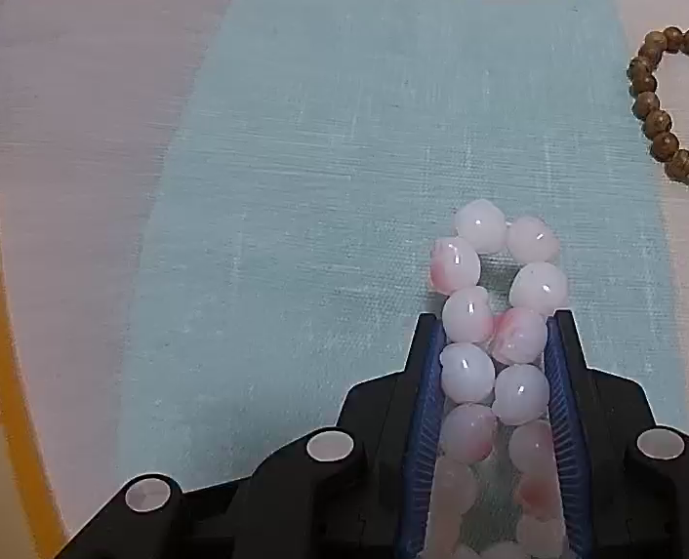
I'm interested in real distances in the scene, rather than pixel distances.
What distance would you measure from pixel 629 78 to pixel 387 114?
81 mm

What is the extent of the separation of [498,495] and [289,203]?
9.9 cm

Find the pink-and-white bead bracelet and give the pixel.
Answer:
[499,334]

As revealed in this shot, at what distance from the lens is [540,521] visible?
4.23 inches

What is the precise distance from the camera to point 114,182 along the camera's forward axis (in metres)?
0.183

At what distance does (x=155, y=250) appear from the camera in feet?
0.563

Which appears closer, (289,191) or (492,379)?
(492,379)

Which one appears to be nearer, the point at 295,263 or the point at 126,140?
the point at 295,263

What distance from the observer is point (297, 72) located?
19.2cm

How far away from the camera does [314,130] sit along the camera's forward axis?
0.594 feet

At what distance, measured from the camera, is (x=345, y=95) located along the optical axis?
18.6 cm

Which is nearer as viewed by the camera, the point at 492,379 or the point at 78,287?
the point at 492,379

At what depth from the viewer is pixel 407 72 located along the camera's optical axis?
0.613ft

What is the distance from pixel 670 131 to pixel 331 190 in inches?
4.15

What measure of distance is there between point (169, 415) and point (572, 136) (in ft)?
0.463

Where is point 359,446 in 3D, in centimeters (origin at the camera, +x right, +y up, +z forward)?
(0.1, -2.3, 8.2)

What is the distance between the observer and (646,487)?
0.226ft

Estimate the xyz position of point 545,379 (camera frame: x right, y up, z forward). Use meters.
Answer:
(0.039, -0.021, 0.114)
